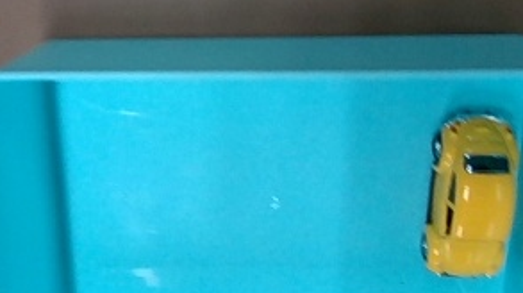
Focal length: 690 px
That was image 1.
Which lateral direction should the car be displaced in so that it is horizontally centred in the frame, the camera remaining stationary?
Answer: Left
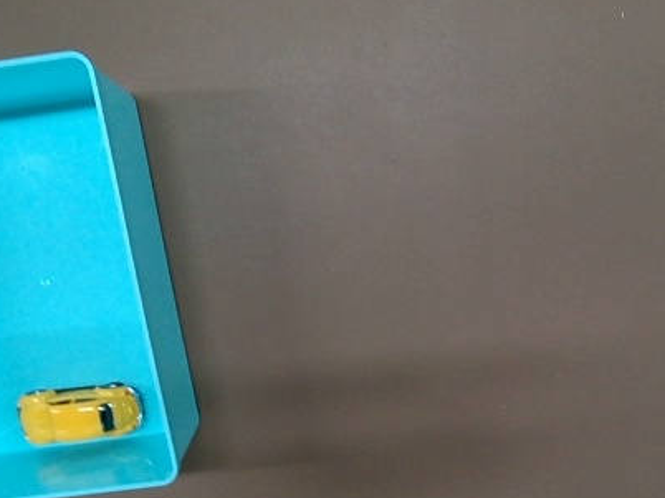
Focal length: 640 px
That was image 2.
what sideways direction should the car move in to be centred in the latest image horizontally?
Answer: Right
